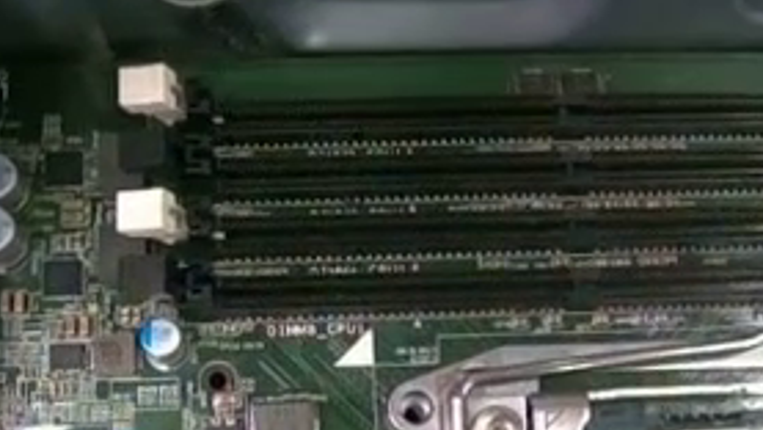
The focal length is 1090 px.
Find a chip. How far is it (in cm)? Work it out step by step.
Pixel: (285, 423)
Edges: (249, 424), (318, 424)
Span in the image = 318 − 249 = 69 px
True span ≈ 1.1 cm
Distance = focal length × true span / span in the image = 1090 × 1.1 / 69 = 17.4 cm
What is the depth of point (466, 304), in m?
0.184
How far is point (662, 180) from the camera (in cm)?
18.9
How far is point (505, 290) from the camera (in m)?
0.185
